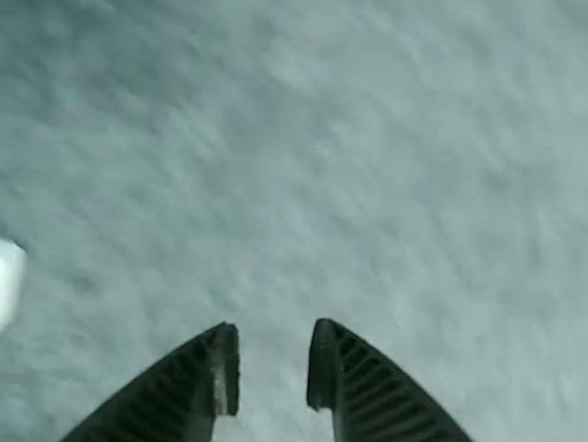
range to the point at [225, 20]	19.1 centimetres
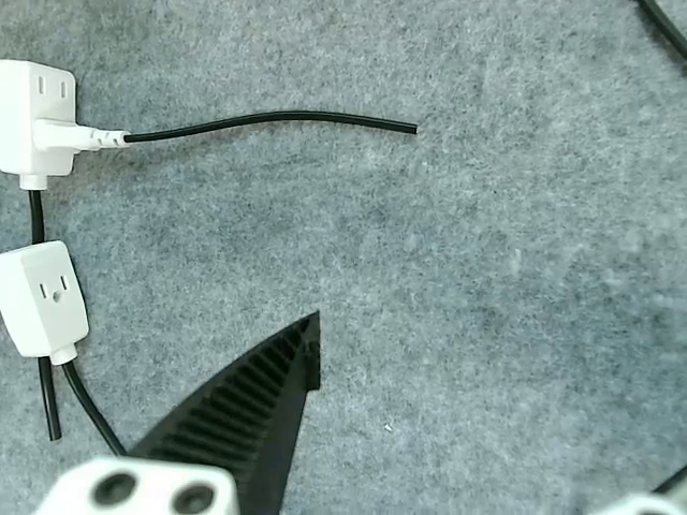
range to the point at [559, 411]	18.9 centimetres
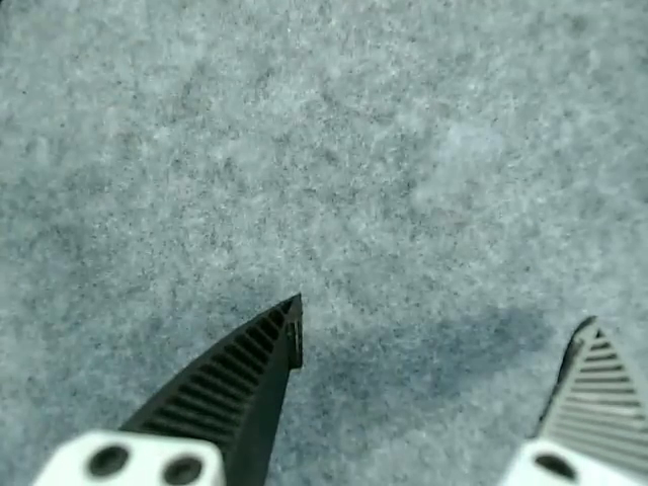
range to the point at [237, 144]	13.8 centimetres
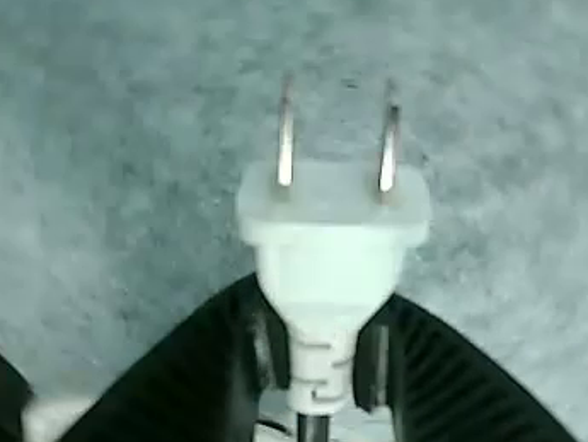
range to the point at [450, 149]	18.3 centimetres
